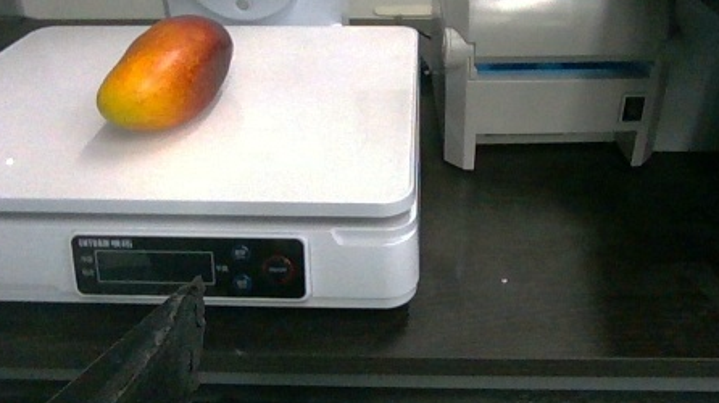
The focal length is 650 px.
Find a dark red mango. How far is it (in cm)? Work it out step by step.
Position in the image: (165, 71)
Opposite edges: (129, 46), (208, 106)
Size in the image = sqrt((208 - 129)^2 + (106 - 46)^2) = 99 px
Physical size ≈ 6.0 cm
Distance from the camera = focal length * physical size / size in the image = 650 * 6.0 / 99 = 39.4 cm
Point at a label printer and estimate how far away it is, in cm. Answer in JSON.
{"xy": [552, 37], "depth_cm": 48.4}
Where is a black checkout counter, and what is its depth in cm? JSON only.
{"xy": [569, 255], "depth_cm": 45.0}
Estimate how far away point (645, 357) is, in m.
0.37
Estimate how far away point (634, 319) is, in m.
0.39
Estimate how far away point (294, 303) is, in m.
0.37
